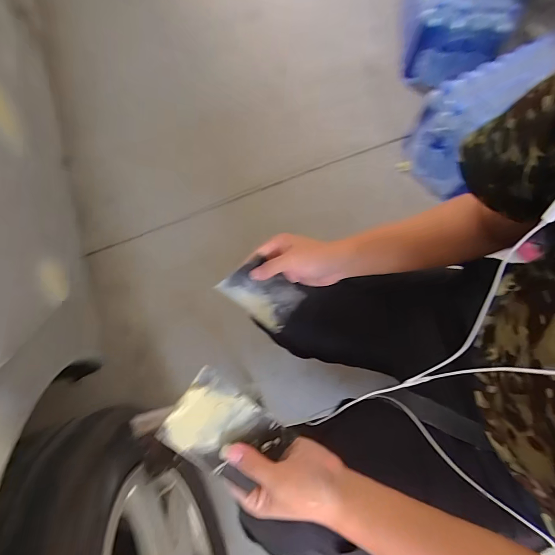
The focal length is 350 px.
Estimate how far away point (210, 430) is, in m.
0.344
